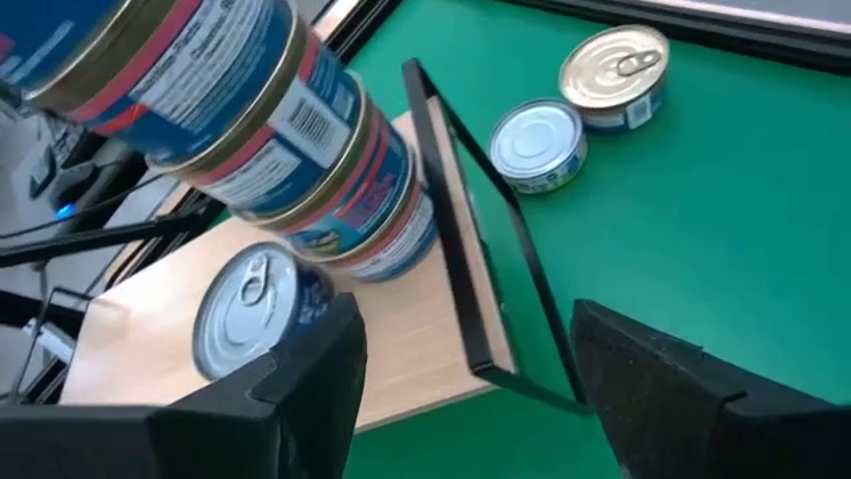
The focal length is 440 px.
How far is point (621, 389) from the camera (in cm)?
8.3
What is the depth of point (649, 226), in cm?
33.7
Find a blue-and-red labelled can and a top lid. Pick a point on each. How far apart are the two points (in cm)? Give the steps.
Blue-and-red labelled can: at (613, 84), depth ≈ 36.0 cm
Top lid: at (536, 135), depth ≈ 38.9 cm
Gap across the image ≈ 6.8 cm
Depth gap = 38.9 - 36.0 = 2.9 cm
Straight-line distance = √(gap across the image² + depth gap²) = √(6.8² + 2.9²) = 7.4 cm
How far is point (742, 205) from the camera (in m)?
0.311
